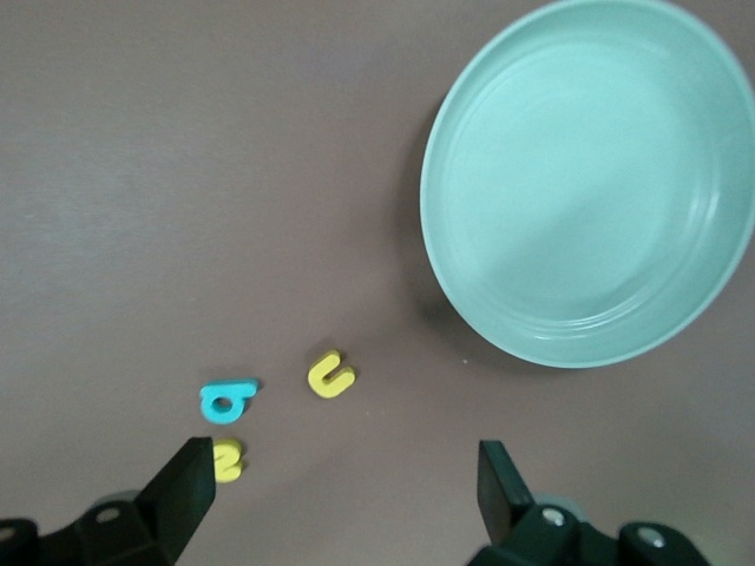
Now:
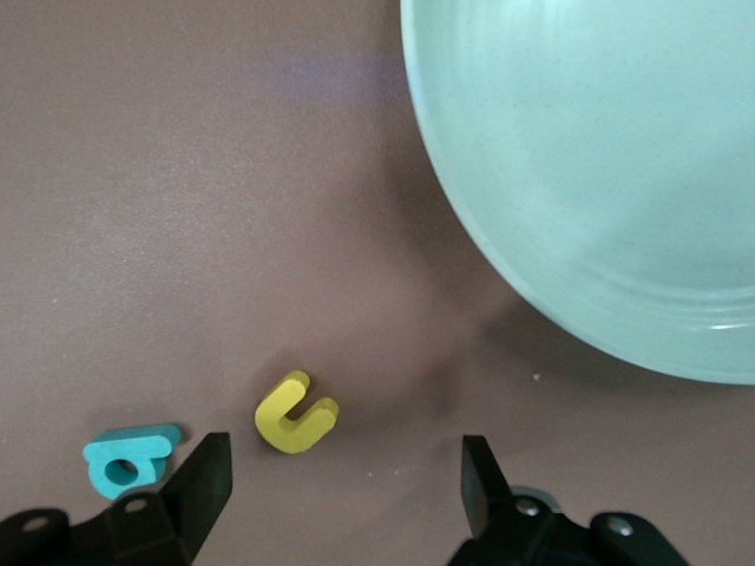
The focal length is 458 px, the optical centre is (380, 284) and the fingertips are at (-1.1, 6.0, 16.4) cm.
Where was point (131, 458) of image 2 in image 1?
[230, 396]
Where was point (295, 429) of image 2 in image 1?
[330, 383]
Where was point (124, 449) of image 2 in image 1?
[226, 391]
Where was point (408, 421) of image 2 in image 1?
[392, 382]
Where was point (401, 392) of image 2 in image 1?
[389, 364]
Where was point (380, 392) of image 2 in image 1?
[379, 364]
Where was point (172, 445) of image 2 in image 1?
[256, 389]
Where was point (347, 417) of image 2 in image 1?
[359, 377]
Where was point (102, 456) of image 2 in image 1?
[211, 395]
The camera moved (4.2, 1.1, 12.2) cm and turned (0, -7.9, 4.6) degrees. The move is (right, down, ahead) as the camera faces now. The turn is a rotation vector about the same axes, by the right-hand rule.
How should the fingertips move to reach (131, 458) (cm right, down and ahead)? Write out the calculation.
Same point in image 1: (230, 396)
Lens distortion: small
Without the rotation = (230, 396) rotated by (0, 7.9, -4.6) degrees = (306, 401)
Shift in x = 306 - 131 = 175 px
Pixels from centre = 306 - 380 = -74 px
Depth = (focal length * move right - pixels from centre * move ahead) / shift = (458 * 4.2 - (-74) * 12.2) / 175 = (1923.6 - (-902.8)) / 175 = 2826.4 / 175 = 16.2 cm
Right of the camera: about -9.0 cm
Down from the camera: about 6.2 cm
Offset = (right, down, depth) - fingertips = (-9.0, 6.2, 16.2) - (-1.1, 6.0, 16.4) = (-7.9, 0.2, -0.2) cm
Between the fingers? no
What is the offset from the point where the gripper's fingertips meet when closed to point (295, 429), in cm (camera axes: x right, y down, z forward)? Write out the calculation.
Same point in image 1: (330, 383)
Lens distortion: small
Without the rotation = (330, 383) rotated by (0, 7.9, -4.6) degrees = (401, 384)
Shift in x = 401 - 295 = 106 px
Pixels from centre = 401 - 380 = 21 px
Depth = (focal length * move right - pixels from centre * move ahead) / shift = (458 * 4.2 - 21 * 12.2) / 106 = (1923.6 - 256.2) / 106 = 1667.4 / 106 = 15.7 cm
Right of the camera = (x - centre x) * depth / focal length = (295 - 380) * 15.7 / 458 = -2.9 cm
Down from the camera = (y - centre y) * depth / focal length = (429 - 284) * 15.7 / 458 = 5.0 cm
Offset = (right, down, depth) - fingertips = (-2.9, 5.0, 15.7) - (-1.1, 6.0, 16.4) = (-1.8, -1.0, -0.7) cm
Between the fingers? maybe
